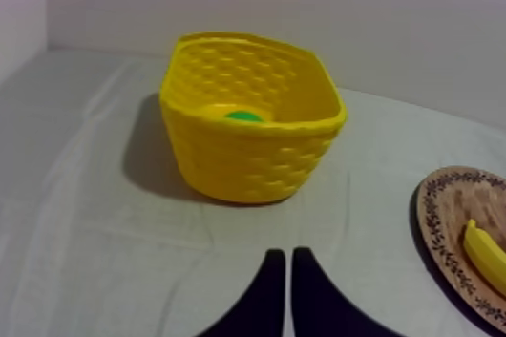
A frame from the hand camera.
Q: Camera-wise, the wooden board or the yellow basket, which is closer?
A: yellow basket
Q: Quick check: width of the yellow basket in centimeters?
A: 16.8
